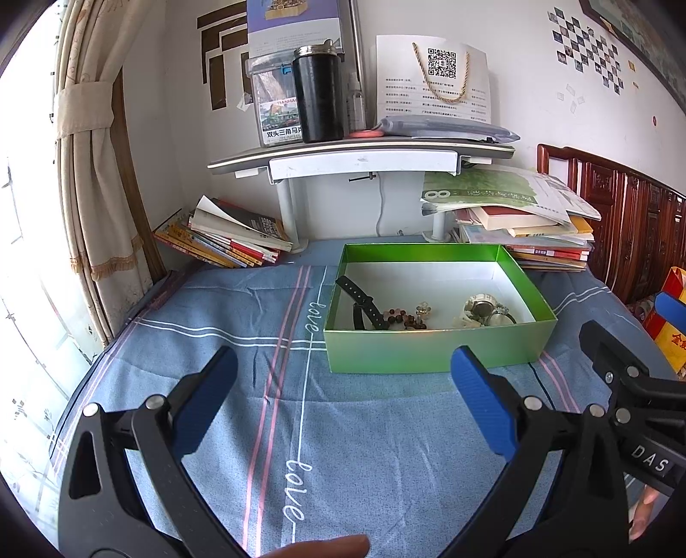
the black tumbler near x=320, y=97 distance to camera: 31.8 cm.
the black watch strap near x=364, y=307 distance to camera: 29.4 cm.
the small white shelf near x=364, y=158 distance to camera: 30.3 cm.
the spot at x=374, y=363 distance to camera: 28.2 cm.
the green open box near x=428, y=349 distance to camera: 26.1 cm.
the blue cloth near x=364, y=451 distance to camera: 21.2 cm.
